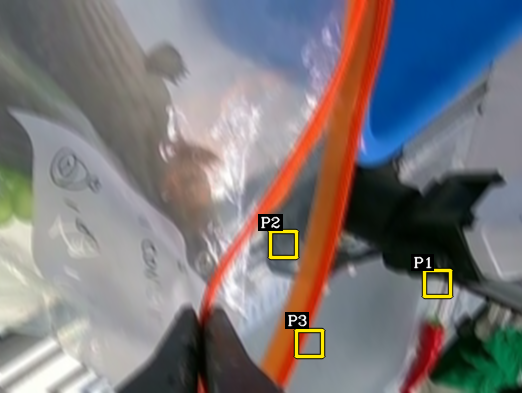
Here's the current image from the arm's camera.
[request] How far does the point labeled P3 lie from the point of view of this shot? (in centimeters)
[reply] Depth: 70.4 cm.
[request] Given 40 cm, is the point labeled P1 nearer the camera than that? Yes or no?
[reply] no
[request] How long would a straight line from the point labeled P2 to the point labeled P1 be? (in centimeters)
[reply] Roughly 49.0 cm in a straight line.
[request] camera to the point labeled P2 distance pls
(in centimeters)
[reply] The camera is 57.0 cm from the point labeled P2.
